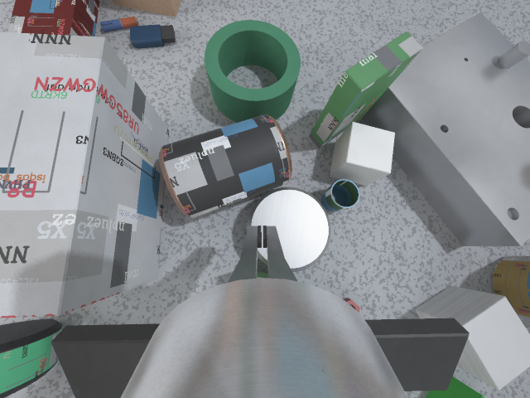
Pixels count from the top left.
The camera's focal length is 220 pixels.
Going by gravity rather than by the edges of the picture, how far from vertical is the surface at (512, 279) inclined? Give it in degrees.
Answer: 0
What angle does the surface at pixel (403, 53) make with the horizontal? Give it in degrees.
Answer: 1
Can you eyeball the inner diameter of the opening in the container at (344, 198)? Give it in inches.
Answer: 1
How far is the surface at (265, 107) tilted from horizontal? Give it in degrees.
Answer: 90
